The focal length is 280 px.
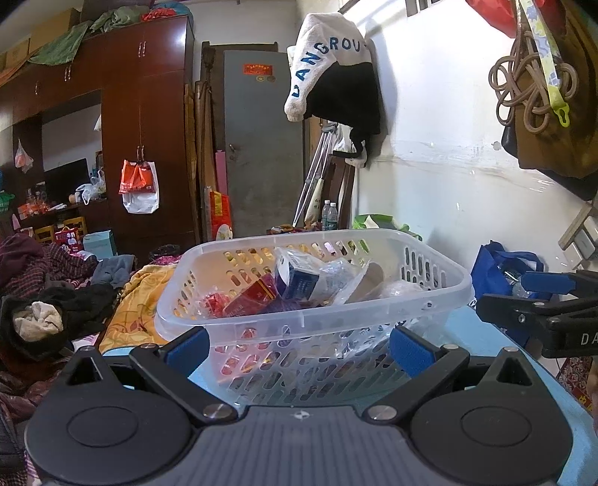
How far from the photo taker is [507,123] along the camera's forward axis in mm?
389

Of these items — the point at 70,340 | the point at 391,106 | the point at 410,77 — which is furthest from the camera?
the point at 391,106

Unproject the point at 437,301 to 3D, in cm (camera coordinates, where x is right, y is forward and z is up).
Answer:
(11.4, 20.7, -2.9)

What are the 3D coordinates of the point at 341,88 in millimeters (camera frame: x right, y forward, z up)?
(199, 1082, 811)

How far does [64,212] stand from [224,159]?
1.669 m

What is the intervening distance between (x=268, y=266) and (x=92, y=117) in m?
2.956

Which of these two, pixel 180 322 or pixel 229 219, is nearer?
pixel 180 322

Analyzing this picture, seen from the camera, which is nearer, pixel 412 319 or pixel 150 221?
pixel 412 319

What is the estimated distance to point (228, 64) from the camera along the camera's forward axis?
80.70 inches

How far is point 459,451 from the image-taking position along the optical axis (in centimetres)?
4.1

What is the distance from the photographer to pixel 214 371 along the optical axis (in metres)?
0.211

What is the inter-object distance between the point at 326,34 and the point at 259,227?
1.972m

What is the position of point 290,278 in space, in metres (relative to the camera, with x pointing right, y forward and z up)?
(-0.007, 0.253, -0.012)

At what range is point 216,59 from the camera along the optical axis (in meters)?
2.087

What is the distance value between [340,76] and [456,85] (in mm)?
570

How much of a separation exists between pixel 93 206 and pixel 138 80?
45.06 inches

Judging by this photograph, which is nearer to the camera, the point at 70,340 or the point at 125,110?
the point at 70,340

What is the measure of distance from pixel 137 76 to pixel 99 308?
1951mm

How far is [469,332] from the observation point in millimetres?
343

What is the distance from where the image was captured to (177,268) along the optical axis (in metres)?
0.271

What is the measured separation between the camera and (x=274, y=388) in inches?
9.20

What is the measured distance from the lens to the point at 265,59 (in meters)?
2.092

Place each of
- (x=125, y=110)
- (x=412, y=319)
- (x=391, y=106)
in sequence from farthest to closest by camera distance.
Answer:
(x=125, y=110) > (x=391, y=106) > (x=412, y=319)
